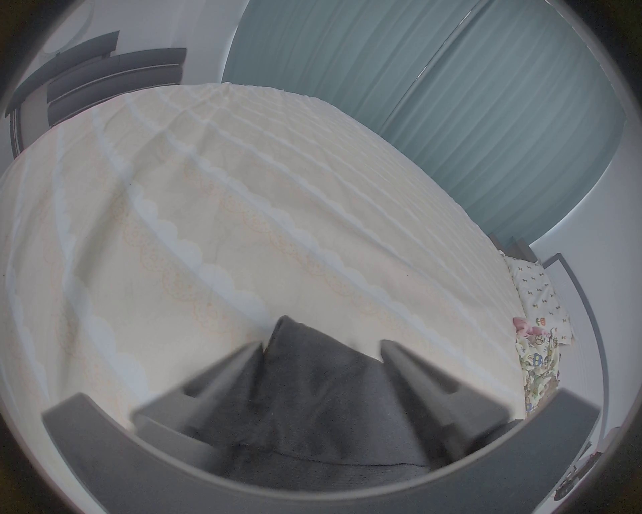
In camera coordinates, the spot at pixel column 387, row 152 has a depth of 60.7 centimetres.
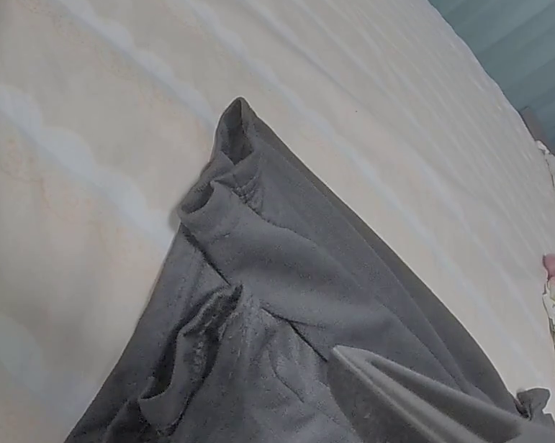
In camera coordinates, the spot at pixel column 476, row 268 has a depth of 40.4 centimetres.
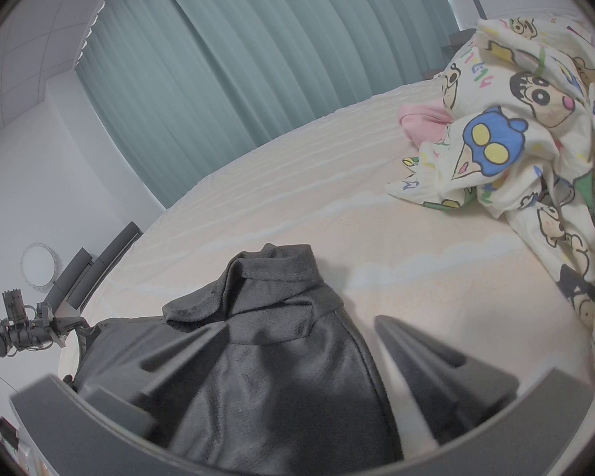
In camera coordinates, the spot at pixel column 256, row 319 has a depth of 10.9 centimetres.
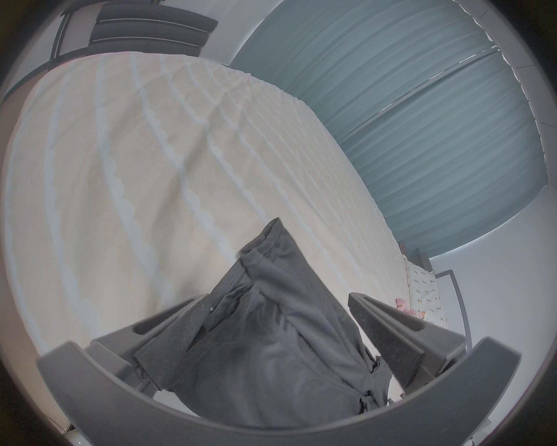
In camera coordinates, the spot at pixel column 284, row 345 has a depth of 15.1 centimetres.
